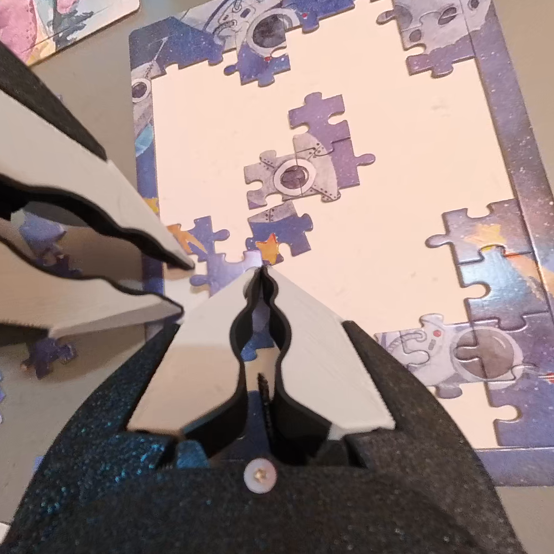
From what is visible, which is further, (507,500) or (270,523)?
(507,500)

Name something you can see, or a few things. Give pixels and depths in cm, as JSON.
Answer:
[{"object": "pink dinosaur", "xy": [16, 8], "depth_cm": 24.1}, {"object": "round porthole", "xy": [302, 170], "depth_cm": 16.6}]

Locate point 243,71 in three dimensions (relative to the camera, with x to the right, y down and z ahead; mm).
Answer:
(-22, -128, 187)

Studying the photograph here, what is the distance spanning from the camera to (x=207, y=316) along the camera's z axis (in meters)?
0.096

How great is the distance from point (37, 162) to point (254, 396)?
132mm

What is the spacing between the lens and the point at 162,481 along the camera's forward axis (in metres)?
0.047

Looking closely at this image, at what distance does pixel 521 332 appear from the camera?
13.0cm

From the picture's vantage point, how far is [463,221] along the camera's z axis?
0.145 metres

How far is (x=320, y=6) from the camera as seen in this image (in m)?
0.187

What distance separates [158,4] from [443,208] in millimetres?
243

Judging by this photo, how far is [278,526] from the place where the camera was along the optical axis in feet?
0.138

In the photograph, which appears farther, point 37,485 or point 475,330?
point 475,330

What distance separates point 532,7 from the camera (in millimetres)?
162

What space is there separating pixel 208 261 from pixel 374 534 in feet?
0.470

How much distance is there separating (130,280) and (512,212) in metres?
0.209

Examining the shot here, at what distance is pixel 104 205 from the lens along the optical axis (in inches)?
4.29

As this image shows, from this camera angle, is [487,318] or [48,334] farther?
[487,318]

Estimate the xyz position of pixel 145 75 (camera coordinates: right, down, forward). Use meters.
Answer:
(-0.093, -0.138, 0.202)
